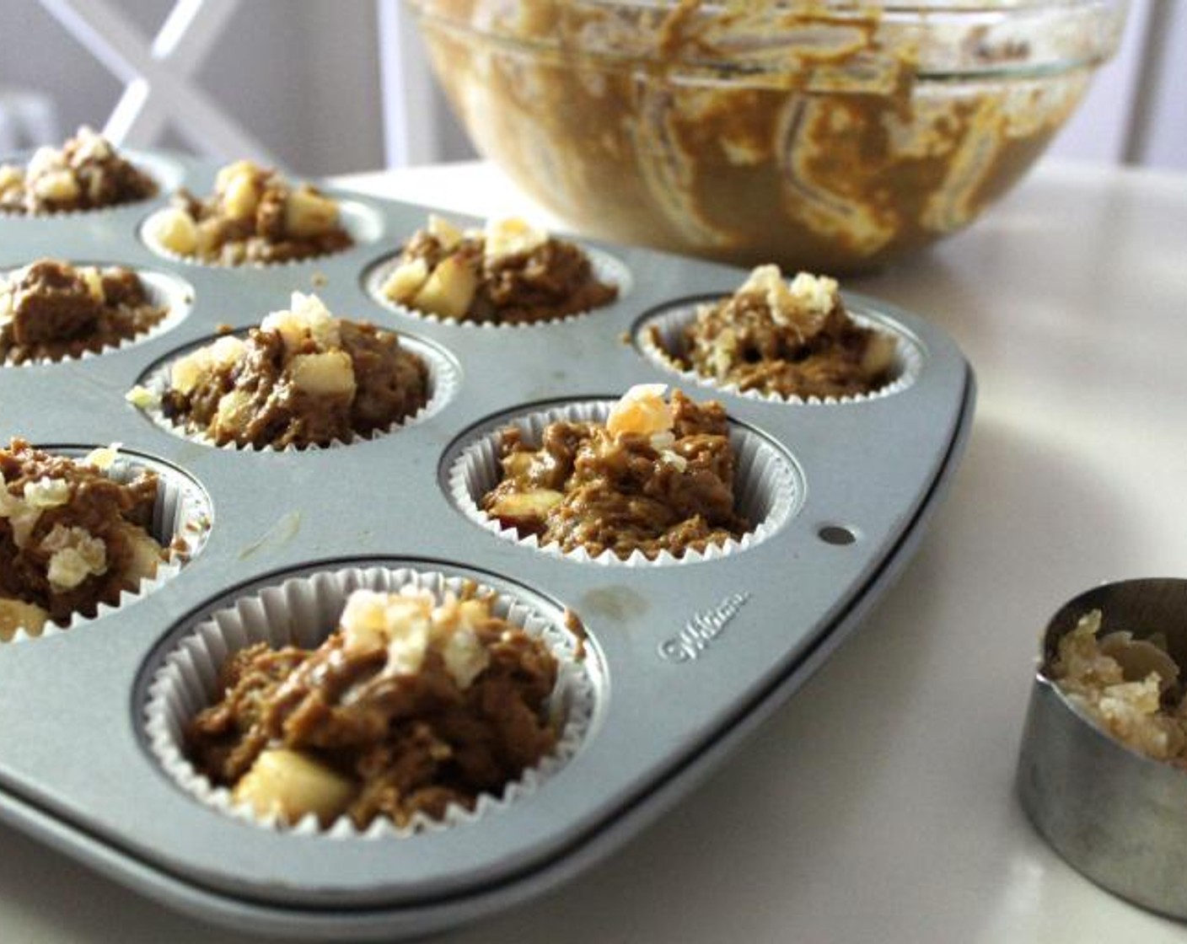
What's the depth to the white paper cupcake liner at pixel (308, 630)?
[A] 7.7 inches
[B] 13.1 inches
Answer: [B]
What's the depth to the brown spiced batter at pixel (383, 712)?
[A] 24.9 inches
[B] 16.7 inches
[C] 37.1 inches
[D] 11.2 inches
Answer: [D]
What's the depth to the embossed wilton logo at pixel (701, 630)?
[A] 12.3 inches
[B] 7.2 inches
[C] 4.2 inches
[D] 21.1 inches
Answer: [A]
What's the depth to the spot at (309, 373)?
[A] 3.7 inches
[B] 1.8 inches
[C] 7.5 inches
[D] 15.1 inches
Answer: [D]
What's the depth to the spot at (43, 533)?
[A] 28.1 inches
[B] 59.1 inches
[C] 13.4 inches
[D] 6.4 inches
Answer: [C]
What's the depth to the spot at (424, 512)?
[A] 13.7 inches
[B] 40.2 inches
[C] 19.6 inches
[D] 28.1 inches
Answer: [A]
